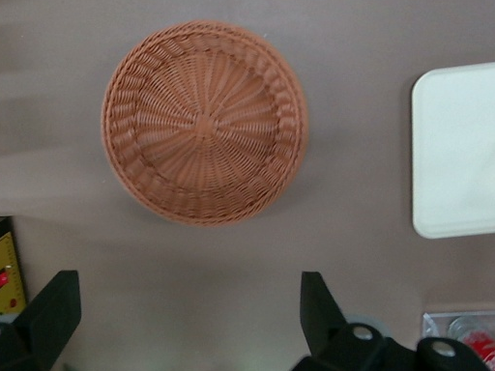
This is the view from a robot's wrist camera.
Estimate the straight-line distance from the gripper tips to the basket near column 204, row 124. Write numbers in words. Seventeen inches
